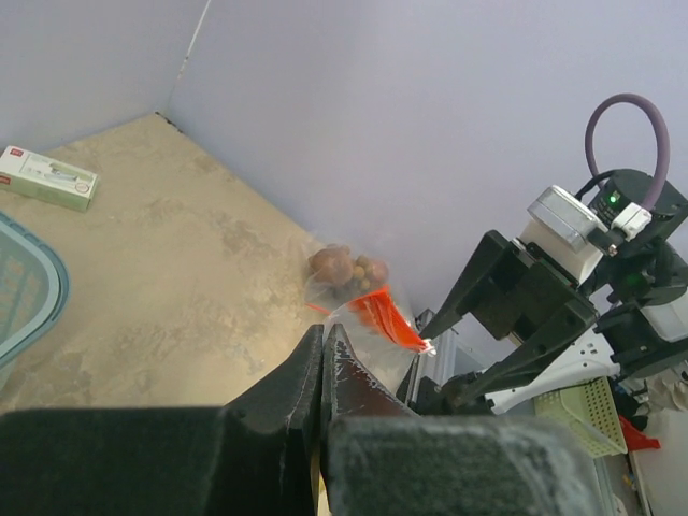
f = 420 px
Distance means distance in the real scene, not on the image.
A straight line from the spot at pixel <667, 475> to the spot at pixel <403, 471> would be 3316 millimetres long.
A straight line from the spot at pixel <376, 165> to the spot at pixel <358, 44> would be 219 millimetres long.
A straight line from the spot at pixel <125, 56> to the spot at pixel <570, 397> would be 1198 millimetres long.
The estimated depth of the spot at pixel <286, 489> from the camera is 57 millimetres.
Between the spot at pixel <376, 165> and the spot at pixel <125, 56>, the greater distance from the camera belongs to the spot at pixel <376, 165>.
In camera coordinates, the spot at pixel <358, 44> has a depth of 732 millimetres.
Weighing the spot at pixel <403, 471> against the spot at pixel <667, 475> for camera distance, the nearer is the spot at pixel <403, 471>.
